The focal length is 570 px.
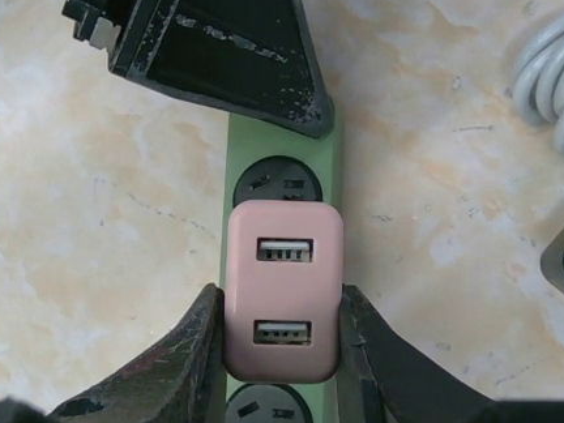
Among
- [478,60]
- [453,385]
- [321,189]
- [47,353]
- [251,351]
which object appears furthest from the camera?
[47,353]

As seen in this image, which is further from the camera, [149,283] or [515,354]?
[149,283]

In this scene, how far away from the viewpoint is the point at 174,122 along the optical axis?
10.87 inches

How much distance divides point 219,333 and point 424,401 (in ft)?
0.15

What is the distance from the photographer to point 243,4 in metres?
0.18

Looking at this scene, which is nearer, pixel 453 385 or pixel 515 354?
pixel 453 385

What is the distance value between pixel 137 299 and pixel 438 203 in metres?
0.14

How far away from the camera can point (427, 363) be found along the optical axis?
3.63 inches

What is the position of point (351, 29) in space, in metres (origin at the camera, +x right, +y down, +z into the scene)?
(0.033, -0.085, 0.263)

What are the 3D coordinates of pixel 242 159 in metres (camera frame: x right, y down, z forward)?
(-0.016, -0.021, 0.235)

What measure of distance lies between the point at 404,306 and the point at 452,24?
12.9cm

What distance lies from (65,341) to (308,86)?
170mm

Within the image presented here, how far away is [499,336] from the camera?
233mm

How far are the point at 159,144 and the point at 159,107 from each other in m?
0.02

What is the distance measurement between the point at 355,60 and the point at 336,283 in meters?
0.16

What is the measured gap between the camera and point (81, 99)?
11.33 inches

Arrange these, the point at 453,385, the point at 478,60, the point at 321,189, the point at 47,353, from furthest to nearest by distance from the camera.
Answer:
1. the point at 47,353
2. the point at 478,60
3. the point at 321,189
4. the point at 453,385

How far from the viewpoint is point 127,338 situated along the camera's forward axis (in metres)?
0.27

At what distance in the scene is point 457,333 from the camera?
0.24 meters

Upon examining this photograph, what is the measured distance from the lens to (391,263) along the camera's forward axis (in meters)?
0.25

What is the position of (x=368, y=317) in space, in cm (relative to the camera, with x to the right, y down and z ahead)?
(1.8, 2.2, 11.6)

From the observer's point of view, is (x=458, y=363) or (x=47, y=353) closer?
(x=458, y=363)

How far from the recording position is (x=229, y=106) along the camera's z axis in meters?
0.20
